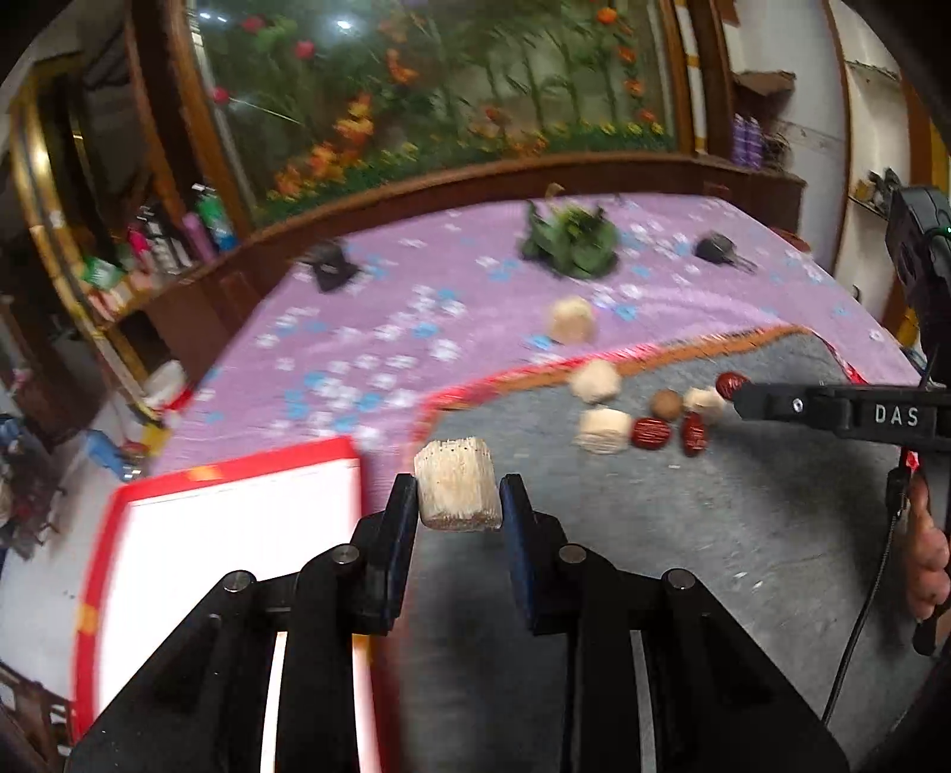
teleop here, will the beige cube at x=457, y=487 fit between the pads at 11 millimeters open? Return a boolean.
False
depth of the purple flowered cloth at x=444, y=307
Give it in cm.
39.0 centimeters
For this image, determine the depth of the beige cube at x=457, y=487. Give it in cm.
10.9 centimeters
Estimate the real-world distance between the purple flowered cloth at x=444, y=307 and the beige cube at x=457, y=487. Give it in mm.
305 millimeters
